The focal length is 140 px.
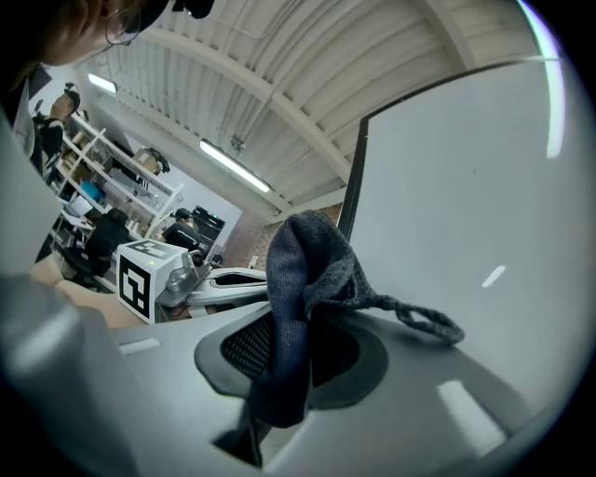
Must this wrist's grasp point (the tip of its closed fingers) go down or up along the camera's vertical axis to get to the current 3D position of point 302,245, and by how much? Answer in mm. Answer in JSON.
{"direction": "up", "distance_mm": 46}

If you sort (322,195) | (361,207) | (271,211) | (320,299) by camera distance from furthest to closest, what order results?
(271,211) > (322,195) > (361,207) > (320,299)

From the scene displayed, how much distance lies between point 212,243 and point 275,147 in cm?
522.9

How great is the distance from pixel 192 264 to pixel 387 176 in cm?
24.0

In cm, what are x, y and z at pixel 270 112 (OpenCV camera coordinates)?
(-25.7, -136.5, 127.1)

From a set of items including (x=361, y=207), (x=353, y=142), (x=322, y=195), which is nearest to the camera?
(x=361, y=207)

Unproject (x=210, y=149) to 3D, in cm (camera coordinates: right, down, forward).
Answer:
(-107.6, -110.8, 151.7)

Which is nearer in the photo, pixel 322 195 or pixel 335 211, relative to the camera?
pixel 335 211

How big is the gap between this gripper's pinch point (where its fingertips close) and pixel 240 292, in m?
0.056

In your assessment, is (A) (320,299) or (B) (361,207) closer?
(A) (320,299)

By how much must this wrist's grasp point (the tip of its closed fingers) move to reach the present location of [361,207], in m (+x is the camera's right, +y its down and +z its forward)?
(0.069, -0.078, 0.013)

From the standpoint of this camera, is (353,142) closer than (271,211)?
Yes

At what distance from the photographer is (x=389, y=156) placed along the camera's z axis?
0.396 feet

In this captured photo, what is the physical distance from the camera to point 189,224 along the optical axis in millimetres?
1600

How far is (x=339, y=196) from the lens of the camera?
1.703m

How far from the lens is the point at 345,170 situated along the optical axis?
148.2 cm

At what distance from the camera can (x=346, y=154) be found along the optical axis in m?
1.432

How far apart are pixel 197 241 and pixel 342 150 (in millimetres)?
2072

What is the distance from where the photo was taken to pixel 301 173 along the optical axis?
2013mm

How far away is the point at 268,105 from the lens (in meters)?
1.051

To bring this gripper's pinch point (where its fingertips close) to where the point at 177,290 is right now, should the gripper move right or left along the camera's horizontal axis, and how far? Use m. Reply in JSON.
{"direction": "left", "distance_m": 0.122}

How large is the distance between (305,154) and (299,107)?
1.970 feet

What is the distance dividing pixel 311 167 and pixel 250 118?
1017 mm

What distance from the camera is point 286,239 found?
8.9 cm

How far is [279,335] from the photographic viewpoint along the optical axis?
78mm

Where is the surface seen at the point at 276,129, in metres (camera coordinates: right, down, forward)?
(-0.211, -1.272, 1.461)

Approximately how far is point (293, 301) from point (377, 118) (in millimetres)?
290
